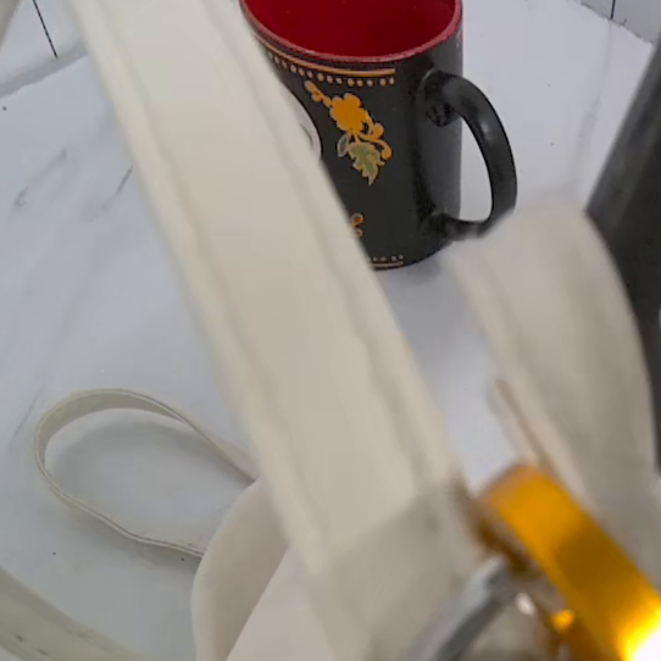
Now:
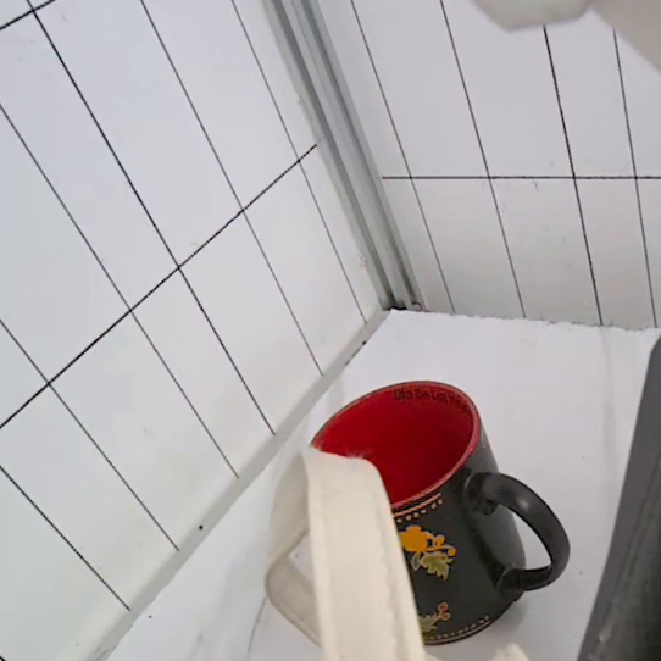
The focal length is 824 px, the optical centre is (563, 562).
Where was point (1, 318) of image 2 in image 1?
out of view
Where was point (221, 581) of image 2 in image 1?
[105, 107]
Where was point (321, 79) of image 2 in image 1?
out of view
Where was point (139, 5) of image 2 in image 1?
out of view
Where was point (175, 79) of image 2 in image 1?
out of view
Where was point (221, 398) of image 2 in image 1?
out of view
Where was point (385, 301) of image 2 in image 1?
out of view
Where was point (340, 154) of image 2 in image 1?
out of view
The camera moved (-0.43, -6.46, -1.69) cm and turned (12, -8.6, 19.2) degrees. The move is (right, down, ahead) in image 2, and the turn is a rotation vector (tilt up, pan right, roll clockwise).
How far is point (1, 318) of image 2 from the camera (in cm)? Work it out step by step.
In image 1: out of view, so can't triangulate
Depth by eye ≈ 48.5 cm
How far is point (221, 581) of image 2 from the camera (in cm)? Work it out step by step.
In image 1: (105, 107)
Lens distortion: small, but non-square pixels can throw off triangulation
Depth by eye ≈ 56.2 cm
